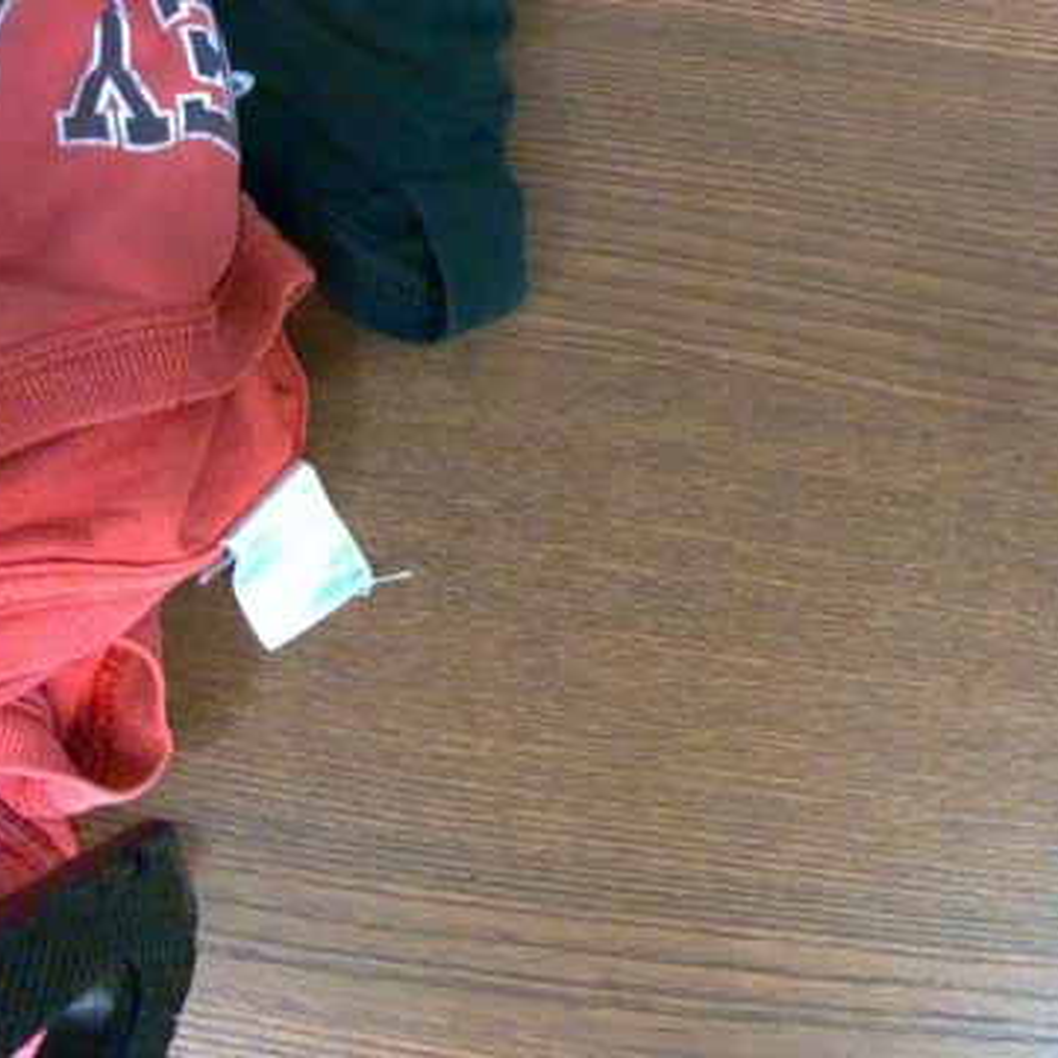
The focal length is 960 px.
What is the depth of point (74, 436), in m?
0.202
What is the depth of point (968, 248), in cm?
25.7
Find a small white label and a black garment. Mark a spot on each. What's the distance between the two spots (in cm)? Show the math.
Small white label: at (301, 571), depth ≈ 24.2 cm
Black garment: at (380, 101), depth ≈ 23.5 cm
Gap across the image ≈ 11.9 cm
Depth gap = 24.2 - 23.5 = 0.7 cm
Total distance = √(gap across the image² + depth gap²) = √(11.9² + 0.7²) = 11.9 cm
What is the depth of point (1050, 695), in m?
0.238
